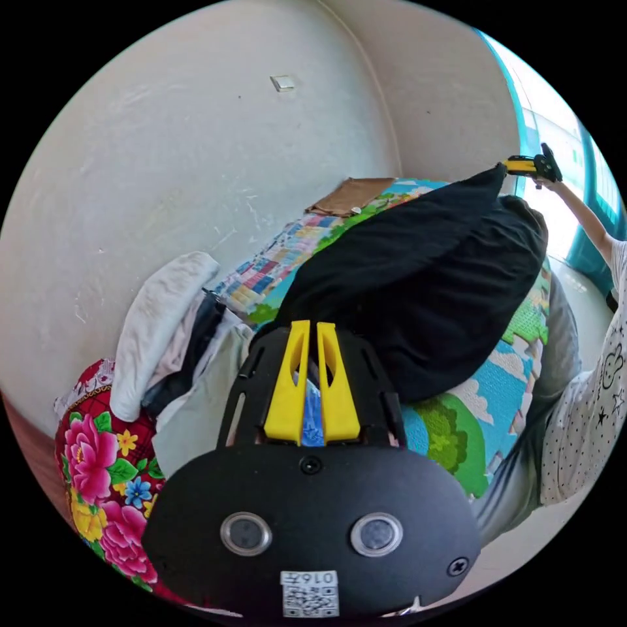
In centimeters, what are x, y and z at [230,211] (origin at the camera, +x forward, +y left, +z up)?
(64.9, 35.5, 44.9)

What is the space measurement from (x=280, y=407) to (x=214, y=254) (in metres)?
0.81

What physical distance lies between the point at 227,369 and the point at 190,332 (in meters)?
0.18

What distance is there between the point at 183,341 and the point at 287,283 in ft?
1.19

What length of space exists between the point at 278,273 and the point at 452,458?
2.339 feet

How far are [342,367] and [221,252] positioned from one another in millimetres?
815

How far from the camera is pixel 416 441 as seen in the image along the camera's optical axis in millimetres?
234

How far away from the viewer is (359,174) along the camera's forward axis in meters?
1.01

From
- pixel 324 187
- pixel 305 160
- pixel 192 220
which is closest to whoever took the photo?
pixel 192 220

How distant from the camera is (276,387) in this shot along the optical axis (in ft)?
0.25

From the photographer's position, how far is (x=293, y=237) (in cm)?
79.8

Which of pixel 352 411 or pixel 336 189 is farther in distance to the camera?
pixel 336 189

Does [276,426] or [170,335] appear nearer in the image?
[276,426]

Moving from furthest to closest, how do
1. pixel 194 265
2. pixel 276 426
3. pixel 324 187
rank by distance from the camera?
pixel 324 187
pixel 194 265
pixel 276 426

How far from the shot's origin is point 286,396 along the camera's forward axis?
0.239 ft

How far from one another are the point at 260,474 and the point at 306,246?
0.74 metres

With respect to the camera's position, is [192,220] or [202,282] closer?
[202,282]

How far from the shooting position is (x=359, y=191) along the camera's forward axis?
0.84 m

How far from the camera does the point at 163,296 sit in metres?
0.35

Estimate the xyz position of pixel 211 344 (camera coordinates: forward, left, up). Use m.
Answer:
(0.418, 0.259, -0.064)

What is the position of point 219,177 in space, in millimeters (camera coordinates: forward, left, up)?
(544, 377, 559)

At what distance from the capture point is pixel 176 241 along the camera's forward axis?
552 millimetres

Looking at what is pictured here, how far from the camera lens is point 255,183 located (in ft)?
2.15
